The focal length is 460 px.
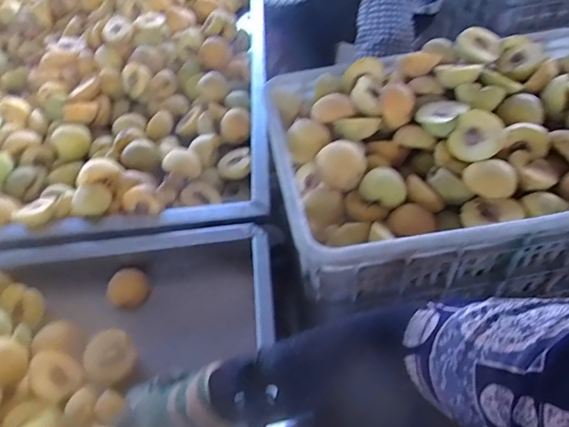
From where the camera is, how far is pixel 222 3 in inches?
46.65

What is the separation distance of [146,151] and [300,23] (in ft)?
2.20

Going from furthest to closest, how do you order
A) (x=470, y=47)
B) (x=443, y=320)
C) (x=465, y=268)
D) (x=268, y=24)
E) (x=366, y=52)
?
(x=268, y=24) > (x=366, y=52) > (x=470, y=47) > (x=465, y=268) > (x=443, y=320)

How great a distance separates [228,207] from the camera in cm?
67.8

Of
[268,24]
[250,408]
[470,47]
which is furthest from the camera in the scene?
[268,24]

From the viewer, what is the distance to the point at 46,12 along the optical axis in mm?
1112

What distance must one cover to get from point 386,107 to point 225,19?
57.5 centimetres

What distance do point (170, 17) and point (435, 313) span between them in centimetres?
93.9

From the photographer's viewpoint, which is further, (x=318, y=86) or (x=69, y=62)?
(x=69, y=62)

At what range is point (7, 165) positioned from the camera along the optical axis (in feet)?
2.54

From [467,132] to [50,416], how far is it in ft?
1.95

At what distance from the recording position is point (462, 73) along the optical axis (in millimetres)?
655

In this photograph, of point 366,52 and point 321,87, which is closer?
point 321,87

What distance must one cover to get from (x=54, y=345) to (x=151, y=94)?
1.694 ft

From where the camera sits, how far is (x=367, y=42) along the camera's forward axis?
876 millimetres

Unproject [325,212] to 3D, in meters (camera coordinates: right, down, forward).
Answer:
(0.051, -0.001, 0.577)

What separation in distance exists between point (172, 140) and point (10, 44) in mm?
603

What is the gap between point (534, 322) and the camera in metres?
0.27

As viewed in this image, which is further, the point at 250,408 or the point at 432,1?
the point at 432,1

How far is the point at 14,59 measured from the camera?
42.90 inches

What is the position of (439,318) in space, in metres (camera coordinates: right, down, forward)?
(0.115, 0.077, 0.337)

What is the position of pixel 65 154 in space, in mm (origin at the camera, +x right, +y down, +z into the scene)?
(-393, -106, 818)

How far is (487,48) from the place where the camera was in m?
0.68
